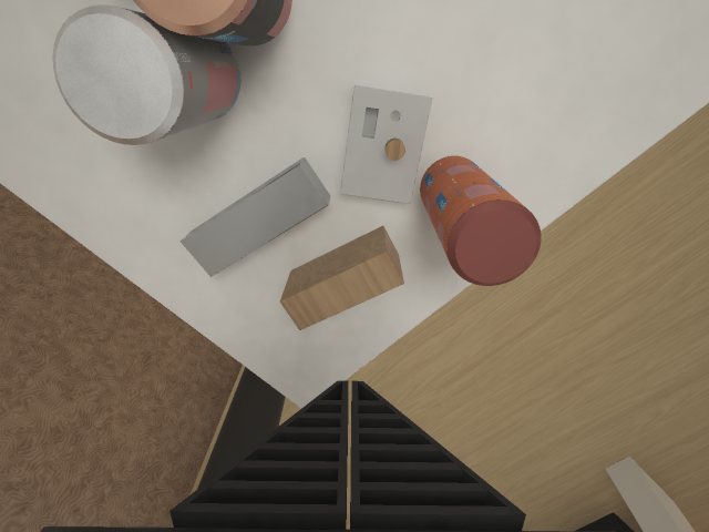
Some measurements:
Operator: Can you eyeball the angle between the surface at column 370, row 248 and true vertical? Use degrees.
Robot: roughly 0°
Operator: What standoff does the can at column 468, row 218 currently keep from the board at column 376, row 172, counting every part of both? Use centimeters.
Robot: roughly 0.6 cm
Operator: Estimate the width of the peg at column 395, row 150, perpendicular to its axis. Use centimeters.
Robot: roughly 1.5 cm
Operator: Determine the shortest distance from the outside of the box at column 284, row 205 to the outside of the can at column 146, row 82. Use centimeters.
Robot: roughly 6.0 cm
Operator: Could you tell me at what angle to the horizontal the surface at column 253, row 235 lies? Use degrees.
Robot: roughly 0°
